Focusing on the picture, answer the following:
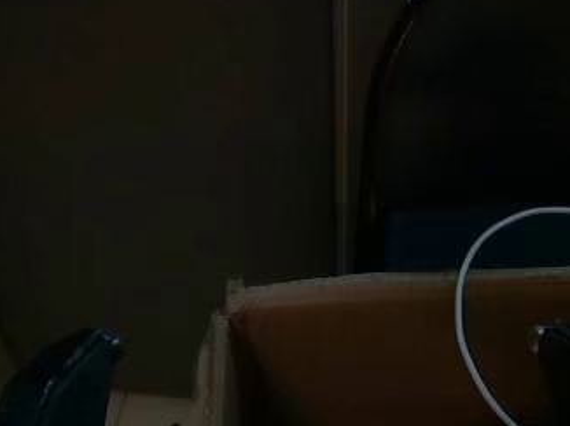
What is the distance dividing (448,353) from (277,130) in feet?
1.154

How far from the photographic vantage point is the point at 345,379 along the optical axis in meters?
0.404

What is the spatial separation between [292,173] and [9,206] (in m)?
0.333

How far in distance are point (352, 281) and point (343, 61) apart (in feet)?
0.977

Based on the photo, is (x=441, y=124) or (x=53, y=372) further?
(x=441, y=124)

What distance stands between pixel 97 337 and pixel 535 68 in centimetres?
35.4

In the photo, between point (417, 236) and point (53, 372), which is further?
point (417, 236)

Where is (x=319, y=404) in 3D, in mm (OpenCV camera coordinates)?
(20, 115, 422)

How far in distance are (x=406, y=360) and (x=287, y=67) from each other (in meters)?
0.331

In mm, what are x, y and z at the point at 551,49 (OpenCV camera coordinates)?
(145, -89, 395)

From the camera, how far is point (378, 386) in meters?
0.406

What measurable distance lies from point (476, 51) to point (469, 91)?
22 millimetres

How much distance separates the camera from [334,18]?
60.2 cm

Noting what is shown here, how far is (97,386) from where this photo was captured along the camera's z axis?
97mm

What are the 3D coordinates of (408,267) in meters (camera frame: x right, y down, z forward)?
(0.074, 0.033, 0.430)

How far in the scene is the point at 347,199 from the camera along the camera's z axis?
71.8cm

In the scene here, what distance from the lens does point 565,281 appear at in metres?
0.363

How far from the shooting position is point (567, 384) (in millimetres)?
99

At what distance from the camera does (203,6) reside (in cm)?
60.8

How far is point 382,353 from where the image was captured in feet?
1.270
